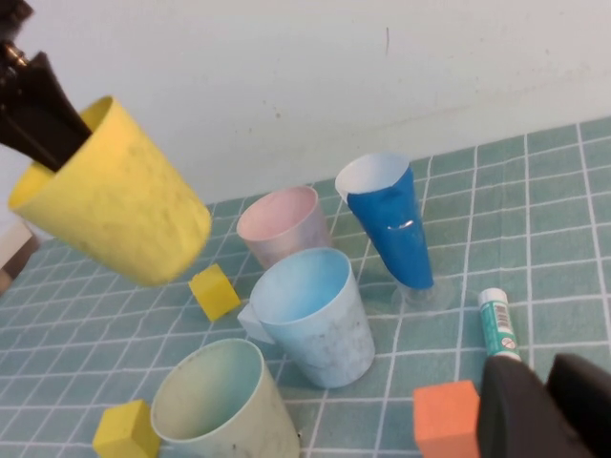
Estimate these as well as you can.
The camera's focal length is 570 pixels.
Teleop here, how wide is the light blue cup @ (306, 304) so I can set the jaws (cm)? 6.4 centimetres
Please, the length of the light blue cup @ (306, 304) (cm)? 9.8 centimetres
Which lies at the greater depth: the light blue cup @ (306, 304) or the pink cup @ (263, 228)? the pink cup
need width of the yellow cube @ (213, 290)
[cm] 3.3 centimetres
